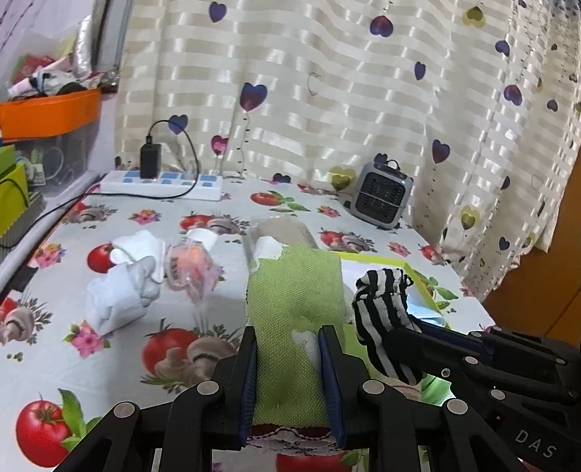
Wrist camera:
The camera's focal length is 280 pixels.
Estimate depth: pixel (339, 137).
Roughly 64.3 centimeters.
Guess how far pixel (106, 103) is from the lens.
Roughly 49.6 centimeters.
Depth to pixel (276, 271), please.
Roughly 13.3 centimeters.
Which is farther from the spot the photo was taken from, pixel (230, 306) or pixel (308, 427)?
Pixel (230, 306).
How far does the camera sit from pixel (66, 340)?
Roughly 20.5 centimeters.
